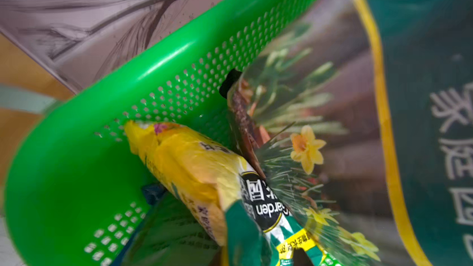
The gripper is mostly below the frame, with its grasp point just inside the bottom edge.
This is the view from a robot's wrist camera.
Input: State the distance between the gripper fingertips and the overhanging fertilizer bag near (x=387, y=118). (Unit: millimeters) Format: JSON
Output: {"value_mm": 80}
